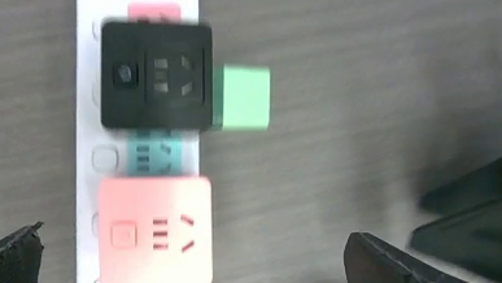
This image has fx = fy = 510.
Suppose the photo is turned upside down. Does the green cube at pixel [243, 99] end up nearer the top than the pink cube plug at pixel [156, 231]?
[1] yes [2] no
2
If I poke the pink cube plug at pixel [156, 231] on its right side, will it slide toward the centre of the photo?
[1] yes [2] no
2
After a horizontal flip of the picture, would the pink cube plug at pixel [156, 231] sit further to the left or right than the green cube at pixel [243, 99]?
[1] left [2] right
2
One person says the black cube plug at pixel [157, 77] is left of the green cube at pixel [243, 99] in the camera view; another says right. Which word did the correct person use: left or right?
[1] right [2] left
2
Rotate this image 180 degrees: would the pink cube plug at pixel [156, 231] then appear higher than the black cube plug at pixel [157, 77]?
[1] yes [2] no
1
